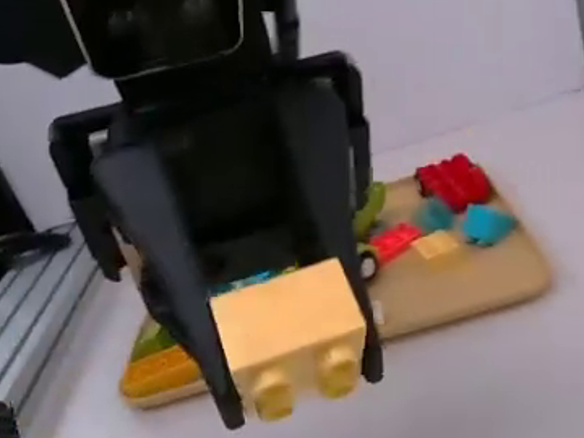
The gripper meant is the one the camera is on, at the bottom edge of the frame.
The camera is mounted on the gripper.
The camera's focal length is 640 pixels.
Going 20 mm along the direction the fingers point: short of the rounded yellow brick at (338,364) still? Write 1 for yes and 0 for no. 1
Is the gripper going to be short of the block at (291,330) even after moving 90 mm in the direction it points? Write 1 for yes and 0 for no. 0
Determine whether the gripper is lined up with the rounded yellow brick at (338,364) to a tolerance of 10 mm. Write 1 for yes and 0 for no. 0
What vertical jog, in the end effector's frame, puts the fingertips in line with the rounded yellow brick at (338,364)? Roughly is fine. 22 mm down
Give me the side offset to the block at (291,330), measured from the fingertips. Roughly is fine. 8 mm left
